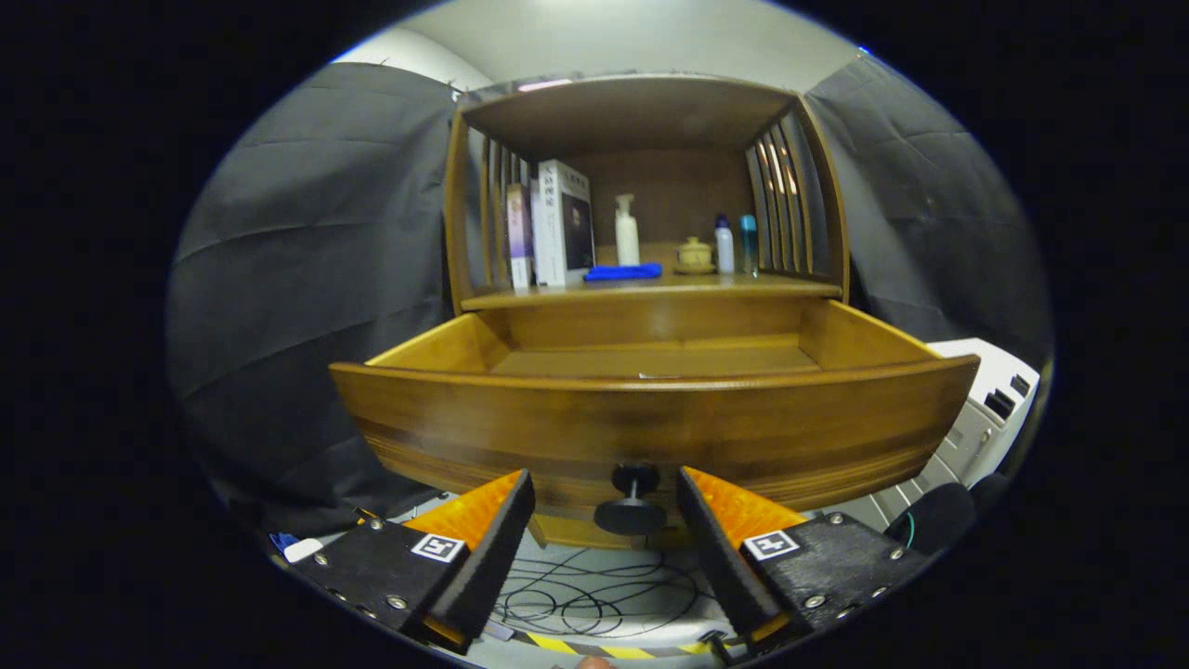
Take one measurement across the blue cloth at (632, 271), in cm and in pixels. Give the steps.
Physical size ≈ 13.7 cm
Edges: (587, 273), (660, 270)
Size in pixels = √((660 − 587)² + (273 − 270)²) = 73 px
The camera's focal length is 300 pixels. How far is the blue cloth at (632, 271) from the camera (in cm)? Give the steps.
Depth = focal length × physical size ÷ size in pixels = 300 × 13.7 ÷ 73 = 56.3 cm
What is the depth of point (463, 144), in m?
0.337
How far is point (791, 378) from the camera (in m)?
0.126
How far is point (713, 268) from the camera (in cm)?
54.7
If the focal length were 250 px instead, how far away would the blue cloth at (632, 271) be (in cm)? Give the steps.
Depth = focal length × physical size ÷ size in pixels = 250 × 13.7 ÷ 73 = 46.9 cm
